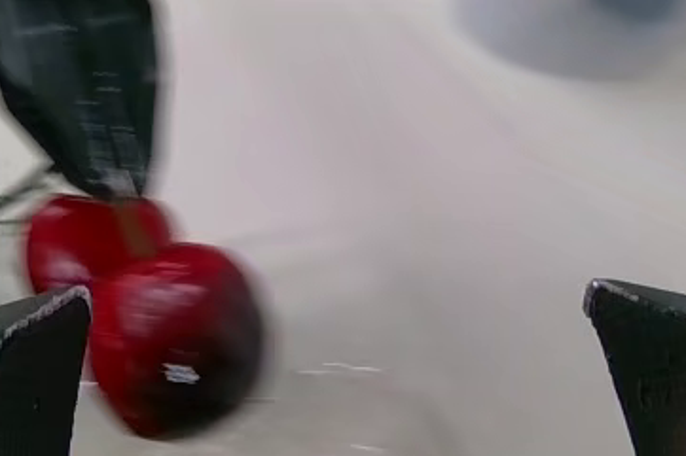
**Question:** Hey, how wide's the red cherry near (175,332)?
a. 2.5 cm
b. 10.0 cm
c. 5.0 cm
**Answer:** a. 2.5 cm

